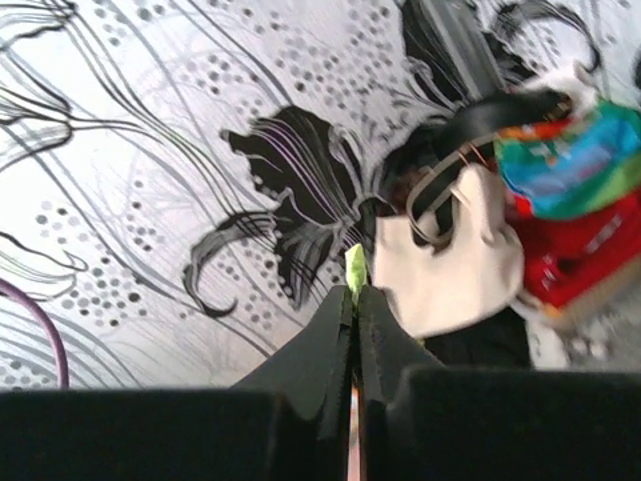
The spot at (259, 64) is less than 50 cm from camera, true?
=> nope
Estimate the distance between the camera and the spot at (72, 248). A rough figure will do.
=> approximately 72 cm
Q: distance between the spot at (72, 248) and the spot at (351, 123)? A rough figure will do.
=> approximately 45 cm
How far is the spot at (195, 344) from where the picture was taken? A rough figure will do.
=> approximately 85 cm
